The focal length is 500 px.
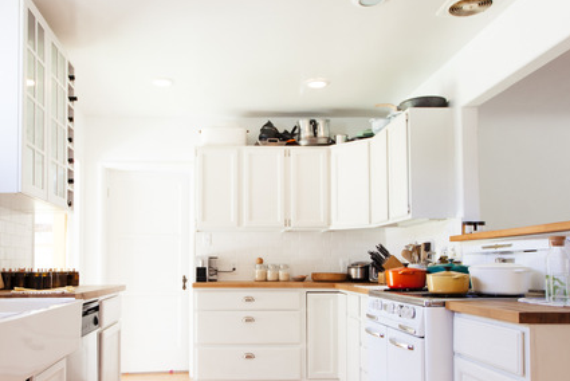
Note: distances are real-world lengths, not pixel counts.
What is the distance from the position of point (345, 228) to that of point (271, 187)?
2.47 feet

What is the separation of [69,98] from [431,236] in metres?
2.88

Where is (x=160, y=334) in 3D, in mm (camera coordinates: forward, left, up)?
(4678, 1227, -1416)

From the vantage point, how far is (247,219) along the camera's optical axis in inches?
178

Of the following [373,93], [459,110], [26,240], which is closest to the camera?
[26,240]

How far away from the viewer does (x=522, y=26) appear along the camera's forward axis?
2994mm

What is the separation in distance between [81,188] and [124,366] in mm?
1769

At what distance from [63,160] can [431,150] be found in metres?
2.51

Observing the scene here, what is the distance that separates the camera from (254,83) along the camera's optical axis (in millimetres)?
4152

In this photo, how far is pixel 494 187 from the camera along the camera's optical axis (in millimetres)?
5595

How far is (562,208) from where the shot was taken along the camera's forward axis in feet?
18.6

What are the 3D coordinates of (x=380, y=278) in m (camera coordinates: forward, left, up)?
(4.00, -0.72, -0.70)

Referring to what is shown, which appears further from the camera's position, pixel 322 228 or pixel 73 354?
pixel 322 228

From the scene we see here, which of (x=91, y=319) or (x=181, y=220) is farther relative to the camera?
(x=181, y=220)

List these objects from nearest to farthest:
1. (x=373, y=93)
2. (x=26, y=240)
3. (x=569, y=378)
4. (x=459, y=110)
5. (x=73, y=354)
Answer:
(x=569, y=378) → (x=73, y=354) → (x=26, y=240) → (x=459, y=110) → (x=373, y=93)

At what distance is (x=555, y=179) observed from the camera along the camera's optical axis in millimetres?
5698

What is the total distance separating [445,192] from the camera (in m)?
3.67

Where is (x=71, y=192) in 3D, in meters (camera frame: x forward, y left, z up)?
(3.38, 1.52, -0.01)

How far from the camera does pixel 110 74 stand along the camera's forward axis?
149 inches

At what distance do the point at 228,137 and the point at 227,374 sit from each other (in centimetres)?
210

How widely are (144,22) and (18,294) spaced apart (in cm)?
179

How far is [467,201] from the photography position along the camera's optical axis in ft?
12.0

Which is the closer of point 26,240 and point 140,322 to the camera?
point 26,240
